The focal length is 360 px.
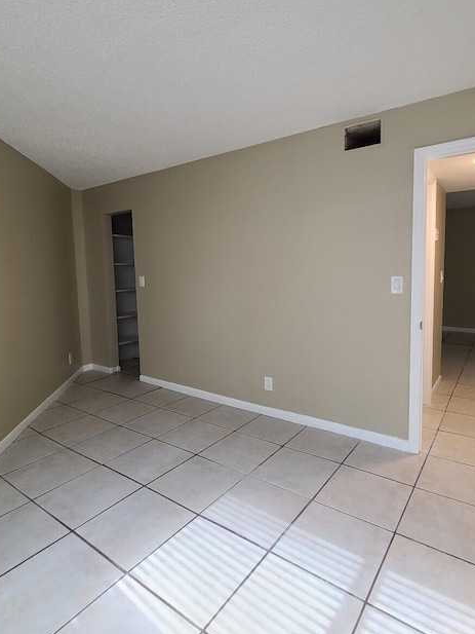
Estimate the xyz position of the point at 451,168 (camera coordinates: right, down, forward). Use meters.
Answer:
(1.84, -1.28, 2.96)

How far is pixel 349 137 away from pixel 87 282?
345 centimetres

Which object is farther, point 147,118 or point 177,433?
point 177,433

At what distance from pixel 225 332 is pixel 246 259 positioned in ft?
2.38

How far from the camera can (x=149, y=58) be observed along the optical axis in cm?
174

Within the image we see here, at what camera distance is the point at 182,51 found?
1.68m

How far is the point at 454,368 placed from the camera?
4.42m

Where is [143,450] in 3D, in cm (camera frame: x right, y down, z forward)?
(-68, 95, 266)

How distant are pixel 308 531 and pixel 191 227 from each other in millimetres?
2663

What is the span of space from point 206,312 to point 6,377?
5.54ft

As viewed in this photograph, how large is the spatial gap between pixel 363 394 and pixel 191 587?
168cm

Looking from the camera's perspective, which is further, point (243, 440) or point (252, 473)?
point (243, 440)

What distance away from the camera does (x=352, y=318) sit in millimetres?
2638

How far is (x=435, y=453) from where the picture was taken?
8.12ft

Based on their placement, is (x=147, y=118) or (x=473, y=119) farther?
(x=147, y=118)

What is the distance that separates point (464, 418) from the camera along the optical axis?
299 cm

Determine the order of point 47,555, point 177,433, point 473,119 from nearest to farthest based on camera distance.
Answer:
point 47,555 < point 473,119 < point 177,433

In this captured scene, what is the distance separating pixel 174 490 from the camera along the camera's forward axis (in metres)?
2.18

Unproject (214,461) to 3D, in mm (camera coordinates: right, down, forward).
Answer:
(-147, 970, 2479)

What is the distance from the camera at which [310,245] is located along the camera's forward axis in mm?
2756

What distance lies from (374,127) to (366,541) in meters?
2.50

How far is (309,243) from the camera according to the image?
276cm

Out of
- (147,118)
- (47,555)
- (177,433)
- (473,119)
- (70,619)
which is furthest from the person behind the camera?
(177,433)
